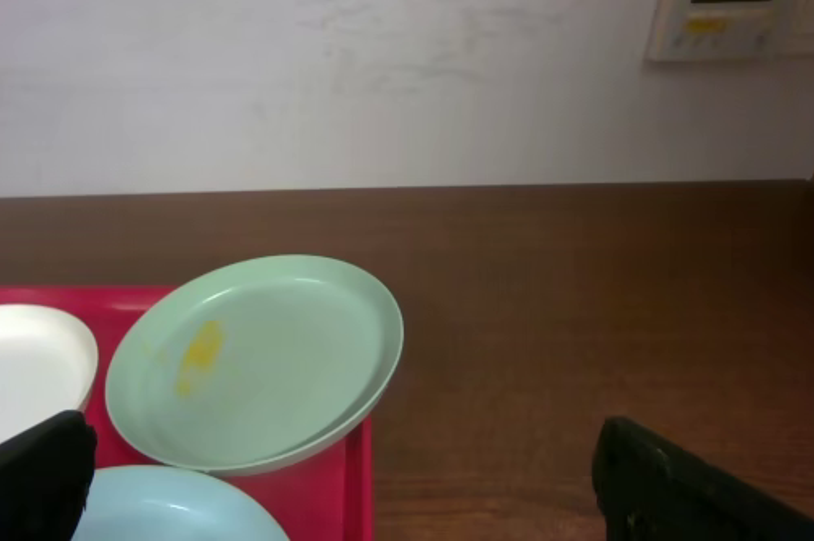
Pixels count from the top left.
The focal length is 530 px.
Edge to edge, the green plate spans 0.184 m.
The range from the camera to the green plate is 0.348 m.
